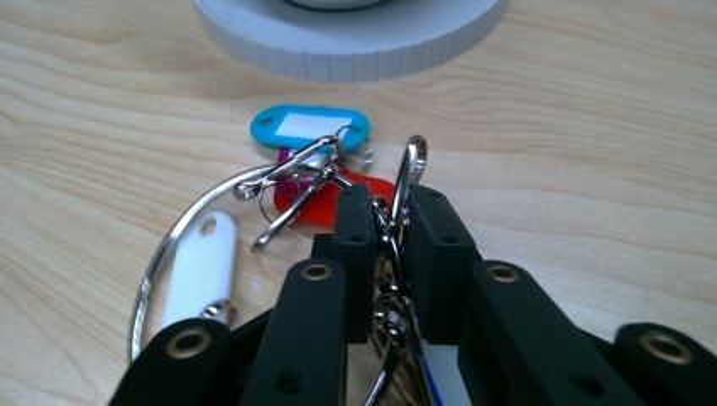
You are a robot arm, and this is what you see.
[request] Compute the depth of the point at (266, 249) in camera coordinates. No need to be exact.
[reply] 13cm
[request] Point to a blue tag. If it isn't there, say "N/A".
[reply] (310, 127)
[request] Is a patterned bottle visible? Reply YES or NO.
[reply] NO
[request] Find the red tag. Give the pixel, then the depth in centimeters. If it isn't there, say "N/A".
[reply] (306, 208), 12cm
